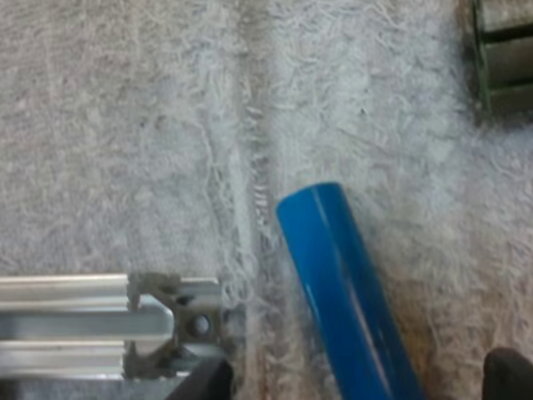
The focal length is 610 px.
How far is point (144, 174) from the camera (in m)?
0.17
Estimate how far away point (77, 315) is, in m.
0.15
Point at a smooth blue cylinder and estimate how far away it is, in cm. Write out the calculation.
Location: (384, 398)
Opposite edges: (321, 335), (387, 309)
Apparent size = √((387 - 321)² + (335 - 309)²) = 71 px
Actual size ≈ 1.6 cm
Distance from the camera = focal length × actual size / apparent size = 610 × 1.6 / 71 = 13.7 cm
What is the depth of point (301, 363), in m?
0.15
